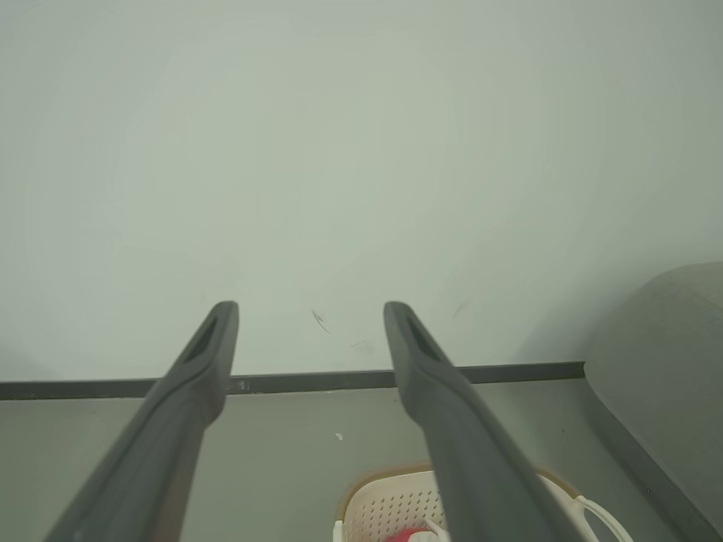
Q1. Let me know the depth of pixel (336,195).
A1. 21.3 in from the camera.

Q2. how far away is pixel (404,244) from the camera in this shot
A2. Roughly 23.6 in.

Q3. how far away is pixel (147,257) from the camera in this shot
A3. It's about 21.5 in away.

